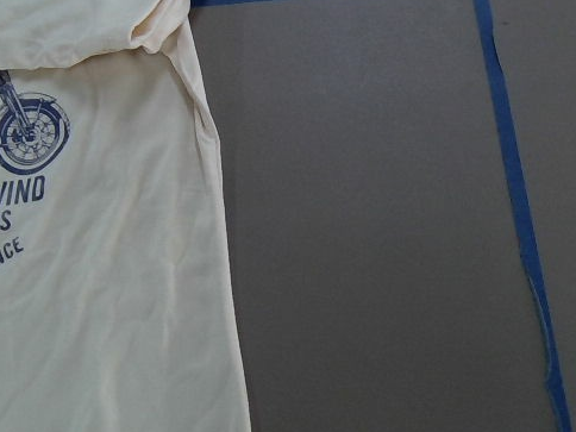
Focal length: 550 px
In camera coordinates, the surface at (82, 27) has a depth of 348 mm.
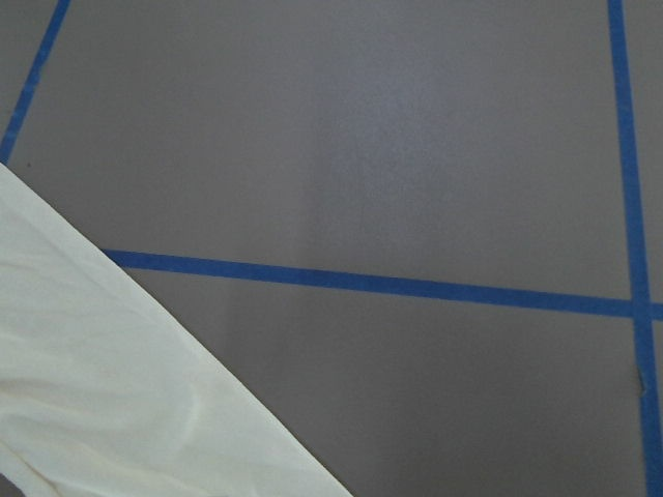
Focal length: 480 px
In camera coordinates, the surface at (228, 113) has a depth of 315 mm.
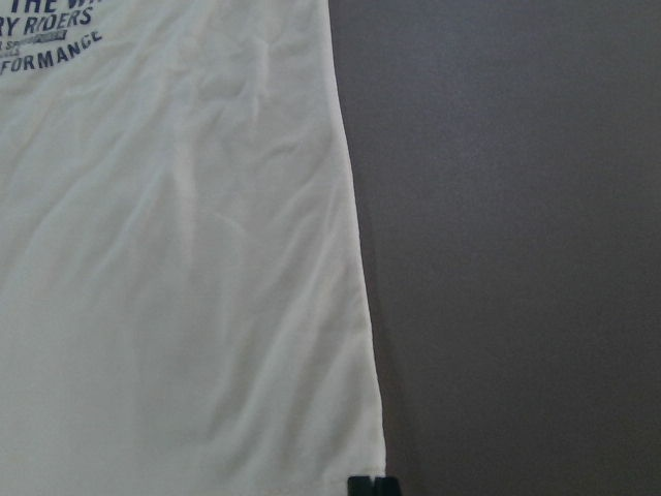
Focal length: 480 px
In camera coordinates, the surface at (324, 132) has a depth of 214 mm.
